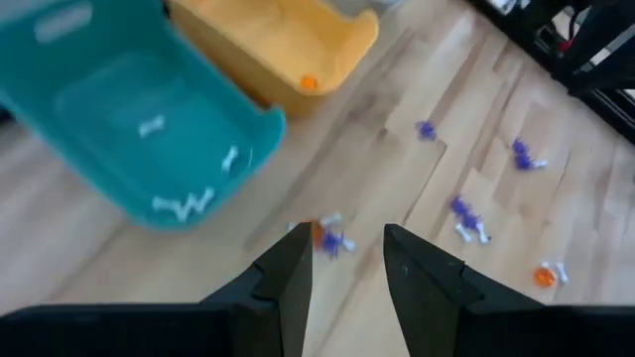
**Question:** Is the orange rectangular bin at (x=288, y=48) situated within 10 cm of the tips of the gripper's fingers, straight-line? (Y/N)
**Answer:** N

**Question:** What 3D move in camera directions (left/right, up/down, forward/back) takes the teal bin at (x=149, y=120) to the position of the orange rectangular bin at (x=288, y=48)?
**Answer:** 12.9 cm to the right, 10.3 cm up, 7.8 cm forward

